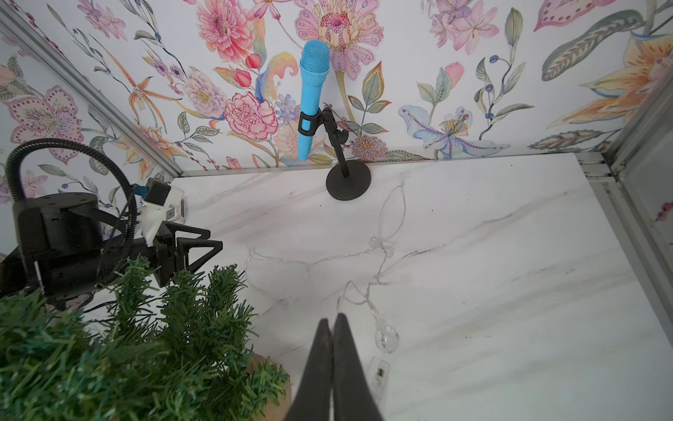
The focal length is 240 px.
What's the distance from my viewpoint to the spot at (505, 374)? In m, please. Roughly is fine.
0.31 meters
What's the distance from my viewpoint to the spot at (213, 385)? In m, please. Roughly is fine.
0.22 meters
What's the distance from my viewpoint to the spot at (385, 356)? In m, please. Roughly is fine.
0.36 meters
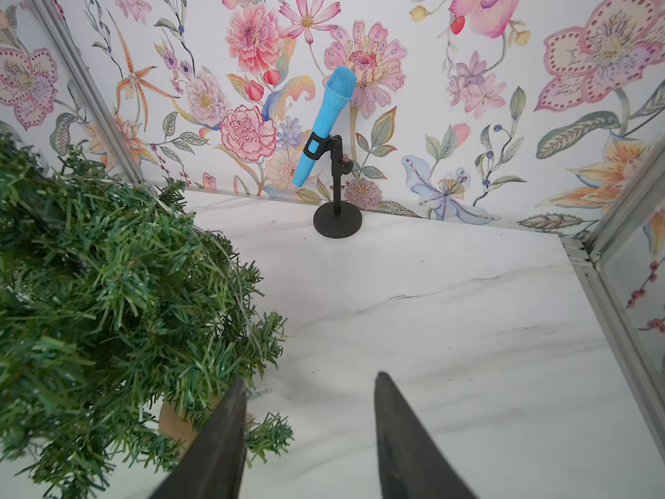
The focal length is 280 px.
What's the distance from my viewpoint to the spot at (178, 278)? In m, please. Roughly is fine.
0.16 meters
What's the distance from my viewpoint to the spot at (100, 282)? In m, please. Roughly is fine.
0.14 meters
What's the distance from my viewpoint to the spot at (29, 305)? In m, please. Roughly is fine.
0.13 meters
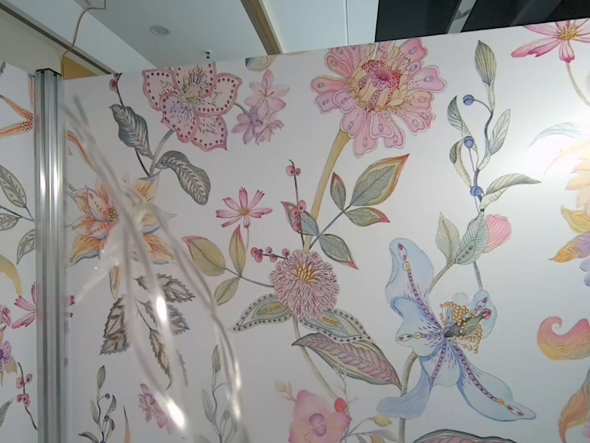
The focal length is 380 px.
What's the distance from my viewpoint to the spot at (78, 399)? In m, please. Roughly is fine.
0.62 meters
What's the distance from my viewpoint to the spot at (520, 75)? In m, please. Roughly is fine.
0.54 meters
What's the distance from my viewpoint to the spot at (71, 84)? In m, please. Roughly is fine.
0.63 meters
